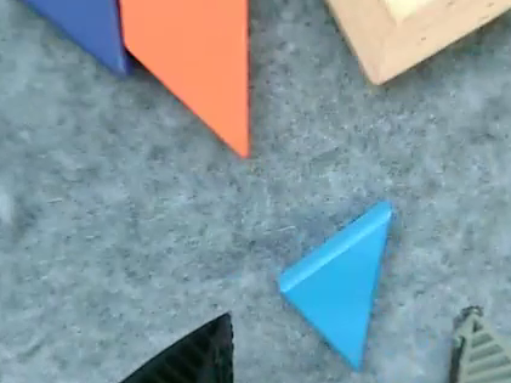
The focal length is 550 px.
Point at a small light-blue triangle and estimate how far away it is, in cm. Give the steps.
Pixel: (342, 280)
Endpoints: (285, 268), (376, 287)
Apparent span = sqrt((376 - 285)^2 + (287 - 268)^2) = 93 px
Physical span ≈ 2.4 cm
Depth = focal length * physical span / apparent span = 550 * 2.4 / 93 = 14.2 cm
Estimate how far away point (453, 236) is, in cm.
14.3
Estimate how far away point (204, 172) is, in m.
0.137
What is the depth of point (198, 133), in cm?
13.3
